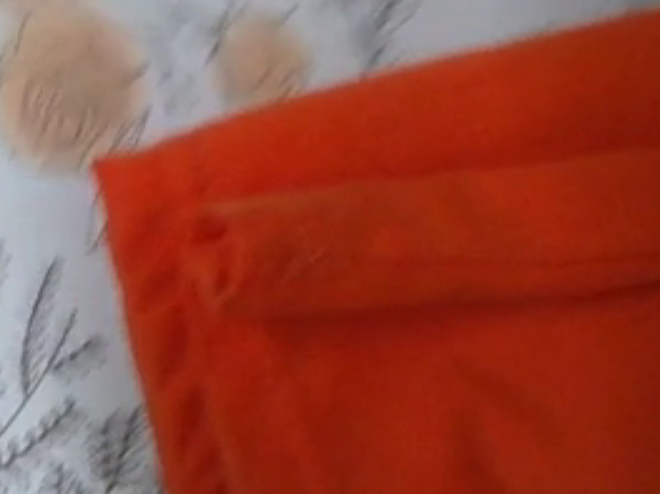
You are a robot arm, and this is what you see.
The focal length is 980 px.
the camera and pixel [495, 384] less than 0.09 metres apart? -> no
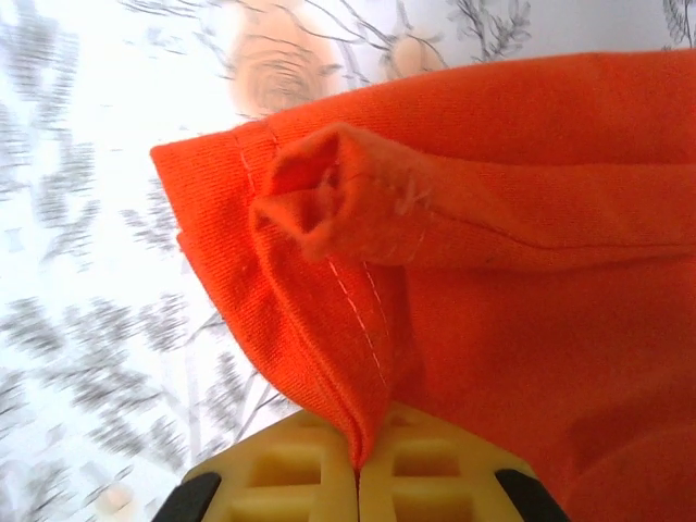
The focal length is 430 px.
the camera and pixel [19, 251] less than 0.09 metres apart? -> no
